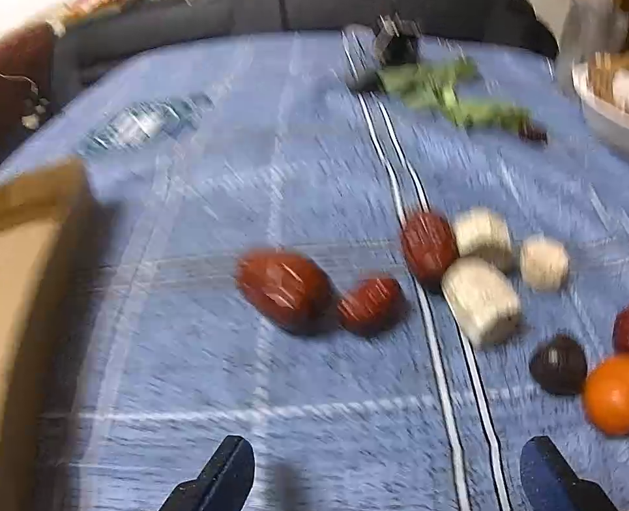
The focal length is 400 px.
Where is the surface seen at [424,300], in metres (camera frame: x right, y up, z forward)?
(0.050, -0.020, 0.179)

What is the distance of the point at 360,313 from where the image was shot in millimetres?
160

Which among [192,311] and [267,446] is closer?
[267,446]

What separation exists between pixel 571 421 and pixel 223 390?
0.142 metres

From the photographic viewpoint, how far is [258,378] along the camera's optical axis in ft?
0.504

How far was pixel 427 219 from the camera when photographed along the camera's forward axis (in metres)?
0.189

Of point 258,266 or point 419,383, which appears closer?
point 419,383

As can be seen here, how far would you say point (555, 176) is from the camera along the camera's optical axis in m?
0.263

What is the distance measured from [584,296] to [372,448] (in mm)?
140

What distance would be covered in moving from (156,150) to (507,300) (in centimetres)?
29.1

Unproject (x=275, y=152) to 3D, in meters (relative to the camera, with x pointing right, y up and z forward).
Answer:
(-0.030, 0.076, 0.289)

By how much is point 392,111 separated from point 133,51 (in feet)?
4.208

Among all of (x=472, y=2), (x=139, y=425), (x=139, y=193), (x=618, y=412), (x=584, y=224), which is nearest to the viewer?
(x=618, y=412)

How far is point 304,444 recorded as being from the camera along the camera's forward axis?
13.1 centimetres

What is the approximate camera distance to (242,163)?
0.919 ft

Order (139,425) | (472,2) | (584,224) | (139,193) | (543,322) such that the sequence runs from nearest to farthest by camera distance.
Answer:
(139,425)
(543,322)
(584,224)
(139,193)
(472,2)

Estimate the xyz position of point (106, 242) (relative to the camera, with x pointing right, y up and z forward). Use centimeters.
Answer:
(-13.0, 1.3, 22.8)

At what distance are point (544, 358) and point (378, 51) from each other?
0.426 metres

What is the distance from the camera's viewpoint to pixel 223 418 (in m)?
0.141

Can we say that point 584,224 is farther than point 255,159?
No

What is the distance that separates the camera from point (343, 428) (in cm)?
13.5

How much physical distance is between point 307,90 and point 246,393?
32.8 centimetres

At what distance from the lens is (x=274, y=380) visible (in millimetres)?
152
